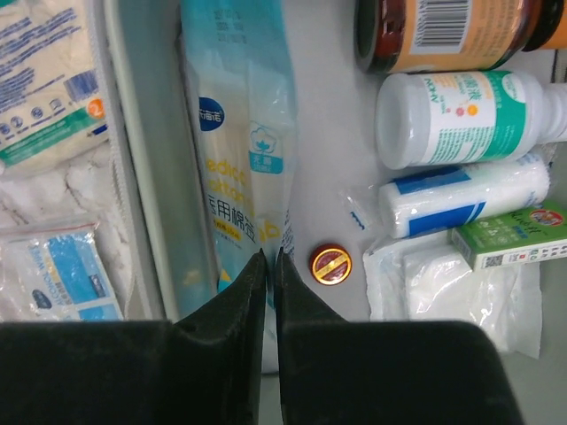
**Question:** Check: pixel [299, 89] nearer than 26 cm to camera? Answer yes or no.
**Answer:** Yes

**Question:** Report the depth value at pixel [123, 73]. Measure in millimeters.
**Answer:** ~113 mm

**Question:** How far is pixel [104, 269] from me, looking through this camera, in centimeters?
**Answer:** ~21.5 cm

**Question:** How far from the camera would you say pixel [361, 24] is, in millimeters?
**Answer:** ~161 mm

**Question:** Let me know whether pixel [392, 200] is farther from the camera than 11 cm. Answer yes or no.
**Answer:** Yes

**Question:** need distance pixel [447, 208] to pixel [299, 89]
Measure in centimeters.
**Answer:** ~9.9 cm

